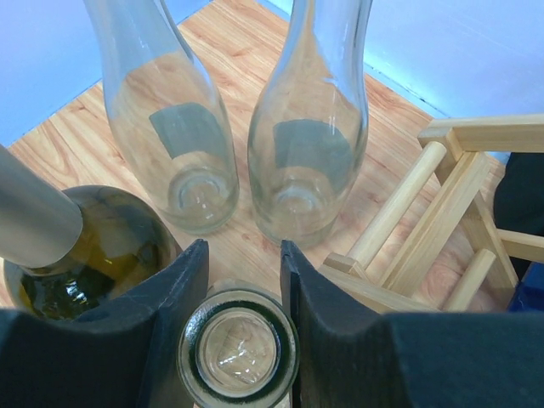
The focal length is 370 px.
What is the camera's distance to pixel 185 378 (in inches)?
3.48

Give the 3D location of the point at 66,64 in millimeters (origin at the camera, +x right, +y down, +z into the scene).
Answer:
(-248, -169, 429)

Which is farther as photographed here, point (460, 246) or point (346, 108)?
point (460, 246)

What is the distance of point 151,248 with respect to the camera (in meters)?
0.163

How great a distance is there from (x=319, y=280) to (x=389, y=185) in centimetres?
31.7

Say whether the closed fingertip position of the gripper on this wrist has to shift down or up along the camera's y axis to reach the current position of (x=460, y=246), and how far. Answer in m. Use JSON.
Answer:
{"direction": "down", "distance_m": 0.024}

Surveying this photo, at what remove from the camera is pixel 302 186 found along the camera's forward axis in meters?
0.257

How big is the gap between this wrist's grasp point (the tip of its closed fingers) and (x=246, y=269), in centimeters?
21.1

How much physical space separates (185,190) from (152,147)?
5.2 centimetres

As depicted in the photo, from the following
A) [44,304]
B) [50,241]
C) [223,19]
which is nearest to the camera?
[50,241]

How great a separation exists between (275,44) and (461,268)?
1.117 feet

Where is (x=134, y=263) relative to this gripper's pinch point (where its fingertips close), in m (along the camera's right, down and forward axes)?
(-0.048, 0.007, 0.005)

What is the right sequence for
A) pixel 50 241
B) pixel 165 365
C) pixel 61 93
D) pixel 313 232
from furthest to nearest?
pixel 61 93
pixel 313 232
pixel 50 241
pixel 165 365

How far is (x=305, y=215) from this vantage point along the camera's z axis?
0.292m

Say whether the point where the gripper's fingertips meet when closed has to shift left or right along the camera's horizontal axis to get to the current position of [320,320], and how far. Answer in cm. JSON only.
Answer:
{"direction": "right", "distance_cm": 2.0}

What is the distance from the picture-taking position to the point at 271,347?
9.1 cm

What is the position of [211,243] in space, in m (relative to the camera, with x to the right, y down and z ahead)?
(-0.061, 0.039, 0.365)

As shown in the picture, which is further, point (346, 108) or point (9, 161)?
point (346, 108)

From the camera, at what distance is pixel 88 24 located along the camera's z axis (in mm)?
424

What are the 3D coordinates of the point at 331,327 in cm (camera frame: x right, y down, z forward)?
(1.0, 2.1, 6.3)

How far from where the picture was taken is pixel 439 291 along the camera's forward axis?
1.147 ft

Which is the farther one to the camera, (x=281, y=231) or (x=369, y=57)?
(x=369, y=57)

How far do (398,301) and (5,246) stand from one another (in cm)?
14.6

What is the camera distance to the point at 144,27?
0.170 m

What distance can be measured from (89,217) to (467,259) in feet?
1.141

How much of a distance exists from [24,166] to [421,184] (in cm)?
19.3

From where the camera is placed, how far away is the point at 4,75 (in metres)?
0.384
